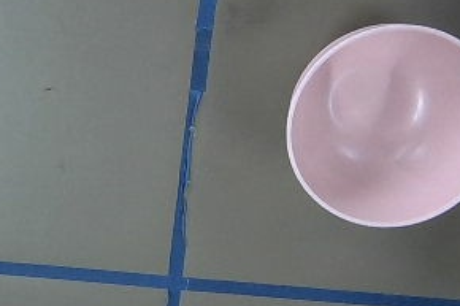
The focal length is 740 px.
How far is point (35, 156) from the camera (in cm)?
46.8
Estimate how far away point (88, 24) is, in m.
0.443
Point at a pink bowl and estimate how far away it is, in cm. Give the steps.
Pixel: (394, 118)
Endpoints: (394, 24), (394, 225)
Size in the image = 225 - 24 = 201 px
Real size ≈ 11.7 cm
Depth = focal length · real size / size in the image = 740 · 11.7 / 201 = 43.1 cm
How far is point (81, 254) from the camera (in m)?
0.489
